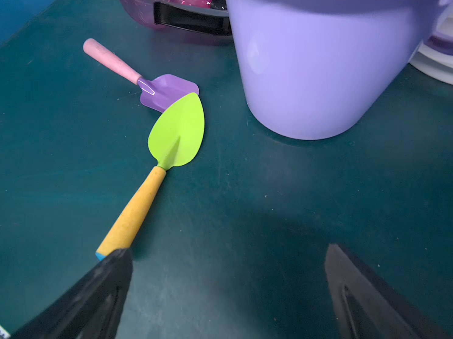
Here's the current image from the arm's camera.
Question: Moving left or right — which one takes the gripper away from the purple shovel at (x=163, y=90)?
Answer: right

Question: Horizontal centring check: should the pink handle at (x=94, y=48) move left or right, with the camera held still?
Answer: right

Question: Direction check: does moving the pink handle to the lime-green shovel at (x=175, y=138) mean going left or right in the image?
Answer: right

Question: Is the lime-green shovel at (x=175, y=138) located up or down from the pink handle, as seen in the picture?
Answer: down

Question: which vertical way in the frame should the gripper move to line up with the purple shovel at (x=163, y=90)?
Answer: up

